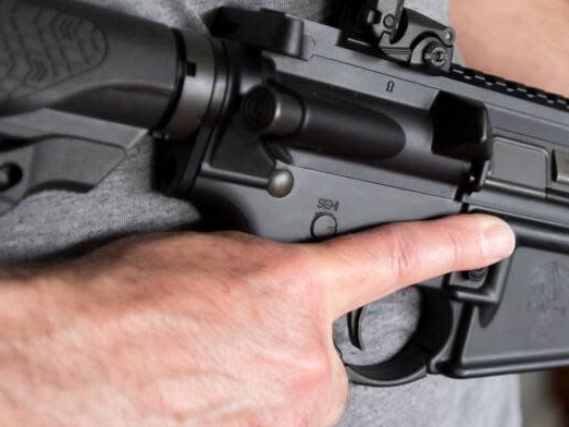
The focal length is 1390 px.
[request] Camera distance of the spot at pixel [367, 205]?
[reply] 504 mm
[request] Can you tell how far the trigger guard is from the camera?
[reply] 529 mm
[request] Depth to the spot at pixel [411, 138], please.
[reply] 501 mm
